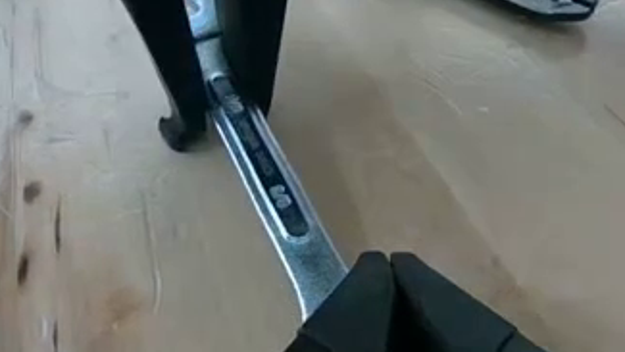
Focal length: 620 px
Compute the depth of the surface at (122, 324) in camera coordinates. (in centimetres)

About 14.0 cm.

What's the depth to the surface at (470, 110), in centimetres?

About 18.9 cm.

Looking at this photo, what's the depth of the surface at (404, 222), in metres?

About 0.159 m.

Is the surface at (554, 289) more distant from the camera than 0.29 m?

No.

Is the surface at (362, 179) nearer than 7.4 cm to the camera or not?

No.

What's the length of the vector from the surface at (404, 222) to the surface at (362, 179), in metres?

About 0.018 m.

